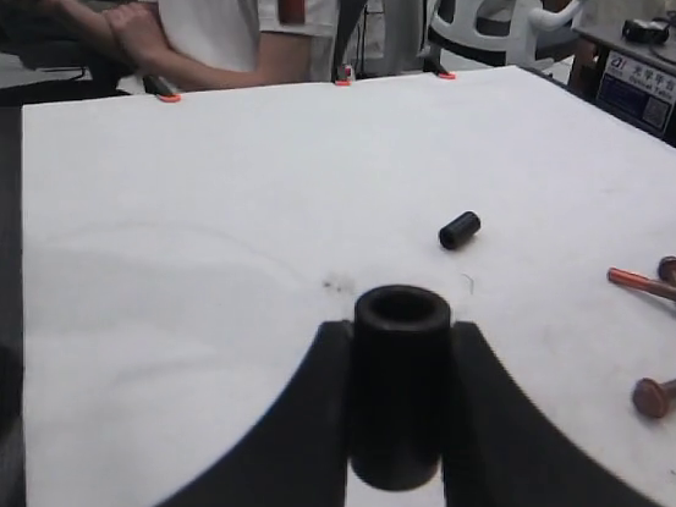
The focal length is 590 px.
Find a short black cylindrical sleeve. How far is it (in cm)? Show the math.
Location: (397, 381)
Edge pixels: (392, 491), (405, 284)
Span in pixels = √((405 - 392)² + (491 - 284)²) = 207 px
Physical span ≈ 3.8 cm
Depth = focal length × physical span / span in pixels = 590 × 3.8 / 207 = 10.8 cm
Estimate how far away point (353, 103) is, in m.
0.65
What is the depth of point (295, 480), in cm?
6.6
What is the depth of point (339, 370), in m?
0.09
